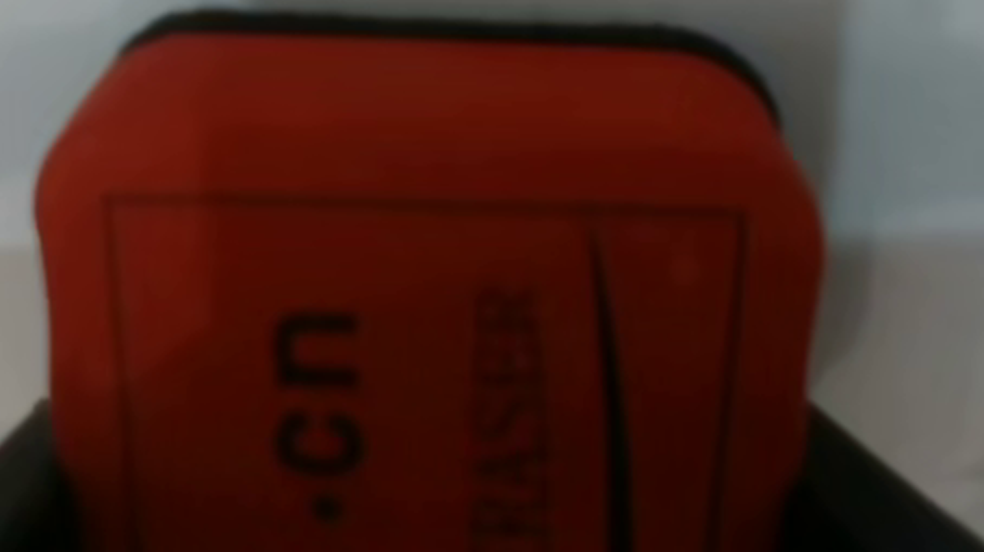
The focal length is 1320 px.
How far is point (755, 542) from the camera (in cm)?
10.0
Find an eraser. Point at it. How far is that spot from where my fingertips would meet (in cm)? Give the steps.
Where the fingertips would meet: pixel (409, 456), depth ≈ 12.0 cm
Eraser: pixel (432, 321), depth ≈ 9.4 cm
Ahead = object depth - fingertip depth = 9.4 - 12.0 = -2.6 cm
Right of the fingertips ≈ 0.1 cm
Down from the fingertips ≈ -1.6 cm
Total distance = sqrt(ahead^2 + right^2 + down^2) = sqrt((-2.6)^2 + 0.1^2 + (-1.6)^2) = 3.1 cm
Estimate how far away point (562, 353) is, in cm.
9.4
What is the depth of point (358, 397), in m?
0.096
